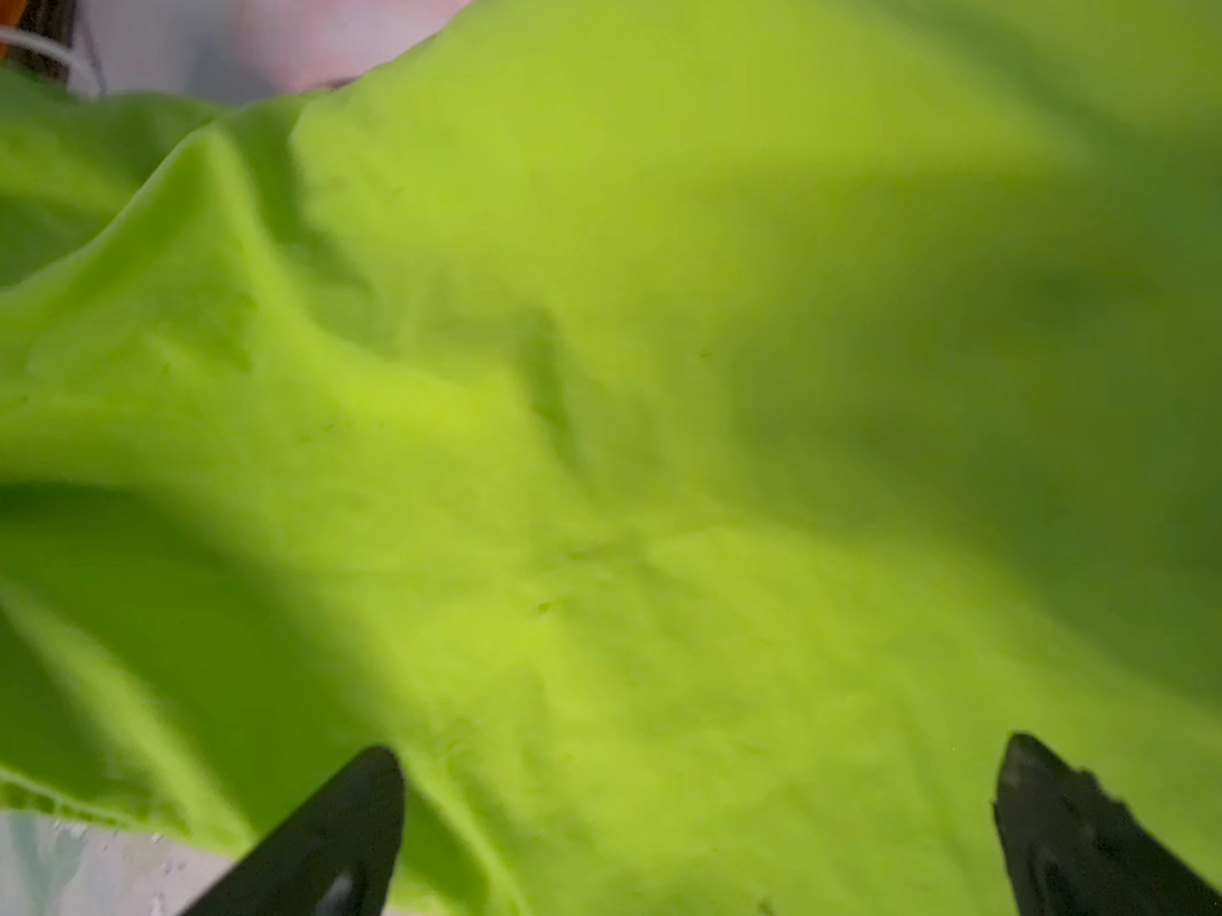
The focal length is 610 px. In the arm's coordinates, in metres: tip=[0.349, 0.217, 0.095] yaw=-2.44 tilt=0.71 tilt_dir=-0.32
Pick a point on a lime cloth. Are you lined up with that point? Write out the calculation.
Lime cloth: pixel (712, 401)
Where the gripper would land if it went straight down: (793, 656)
Gap right in the picture ≈ -0.017 m
Gap up in the picture ≈ 0.063 m
Picture right, in the arm's axes = (cos(yaw), sin(yaw)) = (cos(-2.44), sin(-2.44)) = (-0.764, -0.645)
Picture up, in the arm's axes = (-sin(yaw), cos(yaw)) = (0.645, -0.764)
Move = gap right × picture right + gap up × picture up = -0.017 × (-0.764, -0.645) + 0.063 × (0.645, -0.764) = (0.054, -0.037) m
Goal = tip + move = (0.349, 0.217) + (0.054, -0.037) = (0.403, 0.180) m
Length of the move = √(0.054² + (-0.037)²) = 0.065 m
Lined up (within 0.02 m)? 0.065 ≥ 0.02, so no
